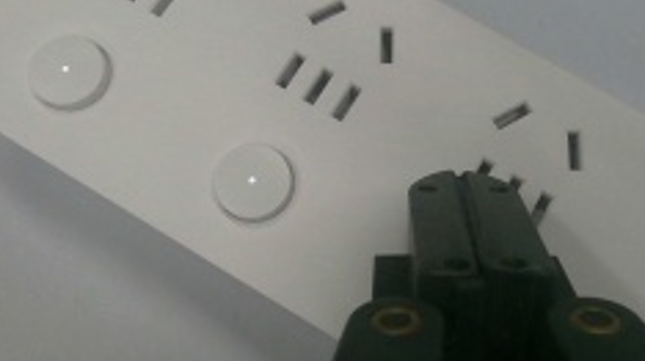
Does moving the round white button seen at column 67, row 62 leftward, as the camera sees it, eat into the gap between it and the white power strip seen at column 213, row 67?
no

Sweeping sideways from the photo's centre, which direction gets you to the edge without ever passing the round white button seen at column 67, row 62, left or right?
right

Which side, left or right, should the arm veer to deliberately nudge the white power strip seen at column 213, row 67?
left

